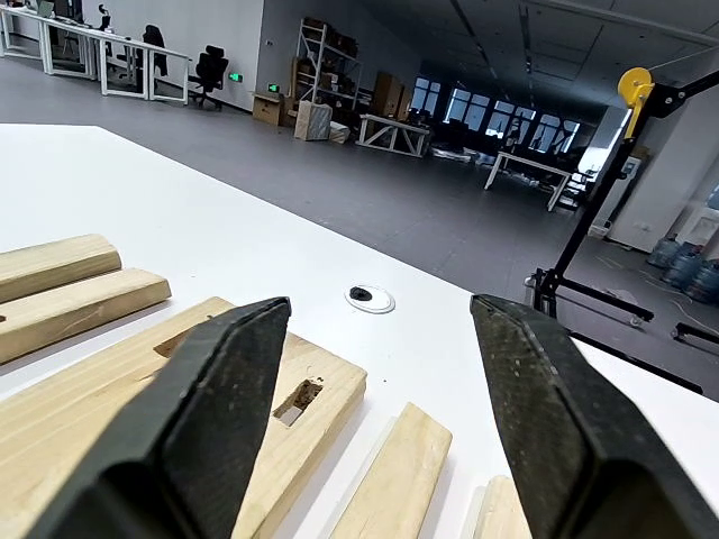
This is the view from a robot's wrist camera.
**Which has the larger distance to the camera, pixel (x=336, y=519) or pixel (x=158, y=329)?**
pixel (x=158, y=329)

**Is pixel (x=123, y=154) less than 100 centimetres out from the lens?**
Yes.

**Which of these is closer to the viewer: pixel (x=149, y=261) or pixel (x=145, y=353)?**
pixel (x=145, y=353)

**Checking: how far is pixel (x=265, y=467) from my camera right now, in centimetres?**
16.7

**How much distance separates the camera from pixel (x=33, y=263), in centimetres?**
26.1

